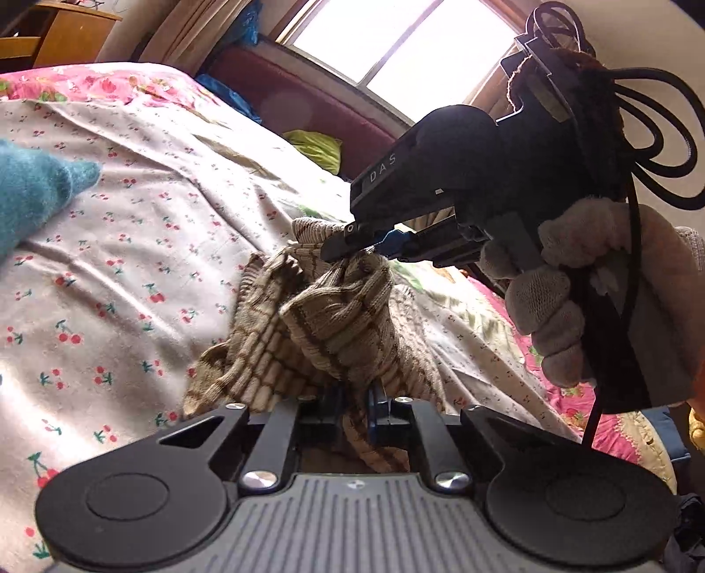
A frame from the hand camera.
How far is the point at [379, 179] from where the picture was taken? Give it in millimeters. 150 millimeters
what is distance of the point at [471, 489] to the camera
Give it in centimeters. 6 centimeters
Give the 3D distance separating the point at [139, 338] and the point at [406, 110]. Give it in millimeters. 2430 millimeters
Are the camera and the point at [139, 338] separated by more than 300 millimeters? No
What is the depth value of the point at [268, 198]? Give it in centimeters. 46 centimeters
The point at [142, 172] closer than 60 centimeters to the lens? Yes
